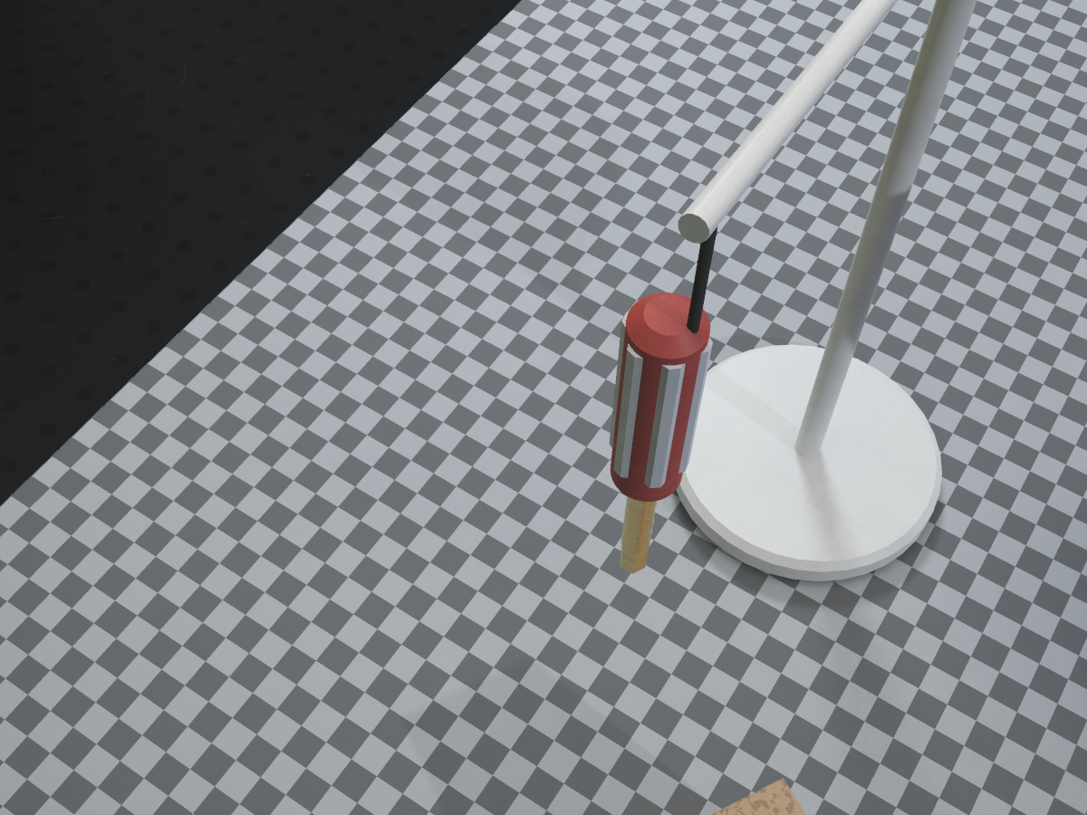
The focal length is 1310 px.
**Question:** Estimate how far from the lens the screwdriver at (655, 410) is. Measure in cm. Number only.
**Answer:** 25.1

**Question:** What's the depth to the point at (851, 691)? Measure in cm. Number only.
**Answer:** 49.4

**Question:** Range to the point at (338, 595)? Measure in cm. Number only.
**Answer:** 51.4

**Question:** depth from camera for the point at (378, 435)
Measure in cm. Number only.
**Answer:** 55.7

